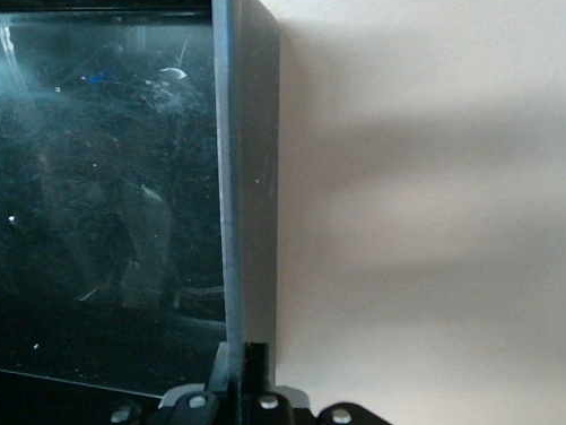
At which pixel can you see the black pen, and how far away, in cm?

not in frame

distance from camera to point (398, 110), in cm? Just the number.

21.1

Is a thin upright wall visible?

yes

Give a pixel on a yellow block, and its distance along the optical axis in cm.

not in the image

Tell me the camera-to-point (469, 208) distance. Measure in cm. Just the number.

21.9

